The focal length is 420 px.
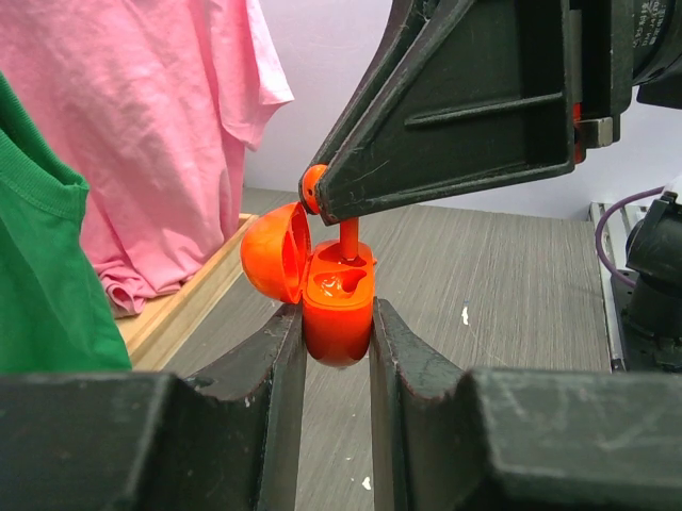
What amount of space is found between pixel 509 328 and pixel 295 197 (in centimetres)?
50.2

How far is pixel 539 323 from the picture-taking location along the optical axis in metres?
0.481

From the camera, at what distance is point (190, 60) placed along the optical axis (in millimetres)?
492

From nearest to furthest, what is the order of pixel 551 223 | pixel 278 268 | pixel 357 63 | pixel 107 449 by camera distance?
pixel 107 449 < pixel 278 268 < pixel 551 223 < pixel 357 63

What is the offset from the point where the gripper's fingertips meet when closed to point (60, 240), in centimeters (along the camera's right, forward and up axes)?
(-19.9, 14.7, 2.9)

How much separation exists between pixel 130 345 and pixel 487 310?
0.407 m

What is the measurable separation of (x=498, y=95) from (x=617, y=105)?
0.124ft

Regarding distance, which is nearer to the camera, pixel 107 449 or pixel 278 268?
pixel 107 449

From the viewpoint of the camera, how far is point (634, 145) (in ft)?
2.098

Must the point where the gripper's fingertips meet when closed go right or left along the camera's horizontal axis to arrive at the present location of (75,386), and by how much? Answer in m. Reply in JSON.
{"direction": "left", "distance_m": 0.019}

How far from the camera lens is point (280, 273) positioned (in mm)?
112

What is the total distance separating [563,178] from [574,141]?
2.125 ft

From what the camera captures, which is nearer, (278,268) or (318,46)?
(278,268)

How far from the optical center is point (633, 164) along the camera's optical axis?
2.145ft

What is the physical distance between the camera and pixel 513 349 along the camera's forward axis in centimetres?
45.1

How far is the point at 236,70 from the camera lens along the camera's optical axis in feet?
1.618

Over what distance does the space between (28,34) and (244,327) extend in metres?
0.398

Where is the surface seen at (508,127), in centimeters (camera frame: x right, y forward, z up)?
(5.3, 13.1, 4.1)

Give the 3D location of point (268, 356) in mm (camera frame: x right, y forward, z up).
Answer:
(-16, 90, -21)

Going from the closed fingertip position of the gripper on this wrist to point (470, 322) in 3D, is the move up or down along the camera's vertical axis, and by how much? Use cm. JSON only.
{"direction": "down", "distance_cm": 6.0}

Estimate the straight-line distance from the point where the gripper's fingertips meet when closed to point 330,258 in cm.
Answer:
2.2

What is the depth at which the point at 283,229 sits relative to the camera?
11.6 centimetres

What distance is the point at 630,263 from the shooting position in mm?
402

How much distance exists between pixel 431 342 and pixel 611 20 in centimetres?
38.9

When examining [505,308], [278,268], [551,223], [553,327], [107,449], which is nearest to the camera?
[107,449]

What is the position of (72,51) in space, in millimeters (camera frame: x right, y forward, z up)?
(-295, 453, 226)

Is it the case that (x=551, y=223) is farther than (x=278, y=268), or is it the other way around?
(x=551, y=223)
